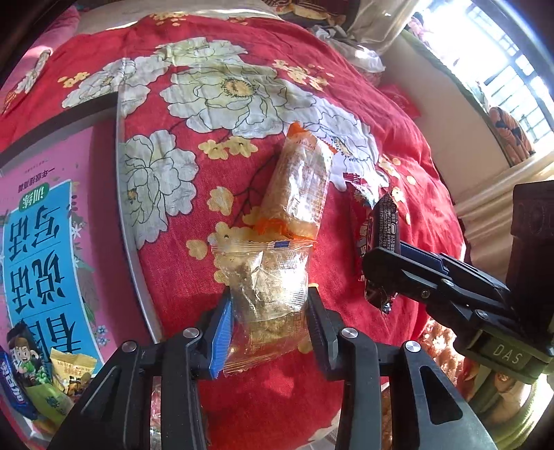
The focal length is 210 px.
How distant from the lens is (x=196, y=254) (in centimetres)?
14.6

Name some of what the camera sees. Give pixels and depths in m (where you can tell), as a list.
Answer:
- orange-wrapped cracker packet (299,187): 0.157 m
- grey-rimmed tray (119,166)
- clear-wrapped biscuit packet (268,277)

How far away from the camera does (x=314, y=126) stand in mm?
202

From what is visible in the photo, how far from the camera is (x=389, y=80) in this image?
1078mm

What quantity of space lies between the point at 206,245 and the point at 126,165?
0.108 metres

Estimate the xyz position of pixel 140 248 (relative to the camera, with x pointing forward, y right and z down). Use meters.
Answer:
(0.137, -0.098, 0.009)

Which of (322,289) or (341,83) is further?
(341,83)

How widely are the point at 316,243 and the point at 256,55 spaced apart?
31.1 cm

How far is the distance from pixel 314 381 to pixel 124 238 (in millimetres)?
174

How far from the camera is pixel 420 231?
22.5cm

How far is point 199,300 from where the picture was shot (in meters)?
0.138

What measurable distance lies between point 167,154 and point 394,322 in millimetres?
266

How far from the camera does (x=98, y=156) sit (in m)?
0.136

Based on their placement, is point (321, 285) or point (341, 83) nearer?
point (321, 285)

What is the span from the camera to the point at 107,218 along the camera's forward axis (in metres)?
0.129

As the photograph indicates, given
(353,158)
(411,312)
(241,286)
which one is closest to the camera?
(241,286)

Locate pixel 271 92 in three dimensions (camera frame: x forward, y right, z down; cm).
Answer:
(21.4, -0.1, -17.4)

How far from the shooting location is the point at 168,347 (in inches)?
2.60
